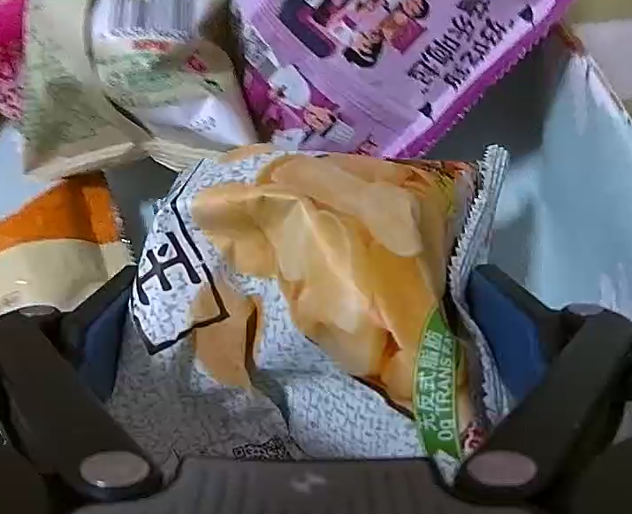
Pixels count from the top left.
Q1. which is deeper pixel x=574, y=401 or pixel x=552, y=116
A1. Pixel x=552, y=116.

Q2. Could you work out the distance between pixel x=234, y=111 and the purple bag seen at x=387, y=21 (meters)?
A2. 0.056 meters.

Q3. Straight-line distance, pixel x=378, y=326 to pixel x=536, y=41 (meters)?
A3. 0.116 meters.

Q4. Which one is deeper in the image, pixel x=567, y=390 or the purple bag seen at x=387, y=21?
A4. The purple bag seen at x=387, y=21.

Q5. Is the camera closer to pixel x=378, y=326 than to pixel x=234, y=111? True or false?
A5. True.

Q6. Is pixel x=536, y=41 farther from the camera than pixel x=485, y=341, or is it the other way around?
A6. Pixel x=536, y=41.

